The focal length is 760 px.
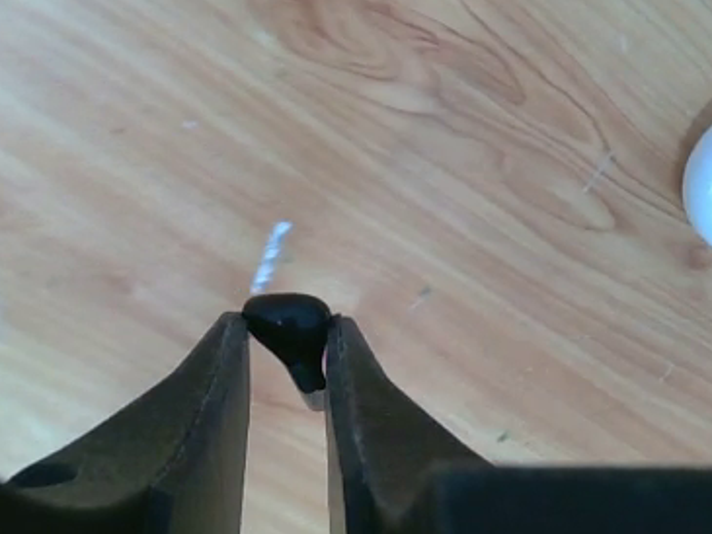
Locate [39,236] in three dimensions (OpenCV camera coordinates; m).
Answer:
(-0.097, -0.009, 0.227)

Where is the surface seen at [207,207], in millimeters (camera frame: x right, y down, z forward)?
(-45, -18, 227)

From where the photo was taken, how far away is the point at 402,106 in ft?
0.71

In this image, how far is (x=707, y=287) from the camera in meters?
0.25

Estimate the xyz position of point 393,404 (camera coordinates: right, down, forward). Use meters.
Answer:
(0.005, 0.018, 0.101)

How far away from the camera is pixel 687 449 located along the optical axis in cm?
28.1

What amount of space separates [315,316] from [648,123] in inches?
5.45

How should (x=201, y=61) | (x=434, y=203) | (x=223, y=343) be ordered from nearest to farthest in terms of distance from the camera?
(x=223, y=343) < (x=201, y=61) < (x=434, y=203)

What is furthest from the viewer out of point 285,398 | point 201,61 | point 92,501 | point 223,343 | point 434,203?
point 285,398

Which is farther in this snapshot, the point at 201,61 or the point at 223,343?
the point at 201,61

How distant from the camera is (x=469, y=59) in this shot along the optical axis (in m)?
0.21

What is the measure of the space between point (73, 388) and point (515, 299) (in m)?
0.15

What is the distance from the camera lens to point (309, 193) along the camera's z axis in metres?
0.23

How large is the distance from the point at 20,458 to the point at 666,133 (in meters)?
0.24

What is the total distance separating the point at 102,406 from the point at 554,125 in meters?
0.17

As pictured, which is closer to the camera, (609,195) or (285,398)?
(609,195)

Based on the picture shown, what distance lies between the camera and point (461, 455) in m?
0.08

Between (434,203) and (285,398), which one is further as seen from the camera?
(285,398)

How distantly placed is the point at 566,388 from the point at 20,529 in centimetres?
24.5

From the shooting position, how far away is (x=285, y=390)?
25.9 cm

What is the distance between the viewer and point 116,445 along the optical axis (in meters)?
0.08

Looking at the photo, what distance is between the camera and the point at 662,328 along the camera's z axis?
0.26m

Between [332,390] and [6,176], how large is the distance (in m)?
0.16
